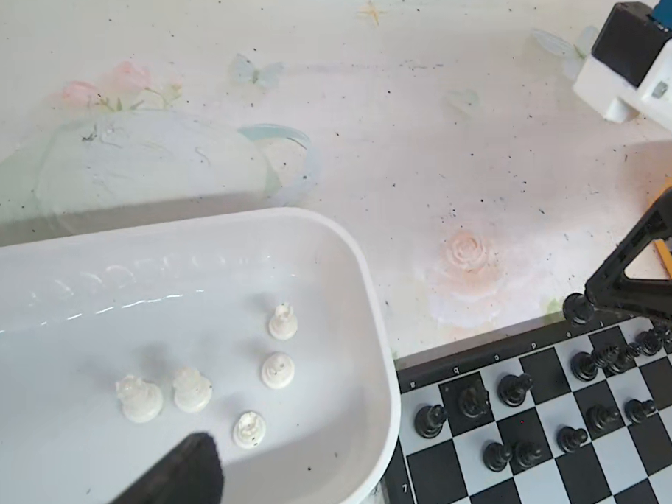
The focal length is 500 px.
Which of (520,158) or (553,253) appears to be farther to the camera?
(520,158)

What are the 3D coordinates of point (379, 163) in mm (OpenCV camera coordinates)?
(40, -73, 432)

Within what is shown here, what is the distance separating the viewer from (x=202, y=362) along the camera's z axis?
0.354 m

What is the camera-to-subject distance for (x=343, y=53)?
0.484m

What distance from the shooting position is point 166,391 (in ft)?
1.136

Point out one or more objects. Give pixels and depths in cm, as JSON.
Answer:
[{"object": "white tray", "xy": [4, 366], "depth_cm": 34.7}]

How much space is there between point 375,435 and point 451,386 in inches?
2.70

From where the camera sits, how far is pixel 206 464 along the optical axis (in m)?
0.106

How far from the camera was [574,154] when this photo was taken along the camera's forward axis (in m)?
0.459

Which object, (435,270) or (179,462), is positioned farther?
(435,270)

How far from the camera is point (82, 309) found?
359 millimetres

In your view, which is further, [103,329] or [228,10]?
[228,10]

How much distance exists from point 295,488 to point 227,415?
5.8 cm

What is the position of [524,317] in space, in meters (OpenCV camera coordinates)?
(0.150, 0.049, 0.382)

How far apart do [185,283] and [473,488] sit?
21.9 centimetres

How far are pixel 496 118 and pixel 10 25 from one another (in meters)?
0.413

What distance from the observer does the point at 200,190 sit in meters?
0.409

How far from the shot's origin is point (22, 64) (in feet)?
1.452
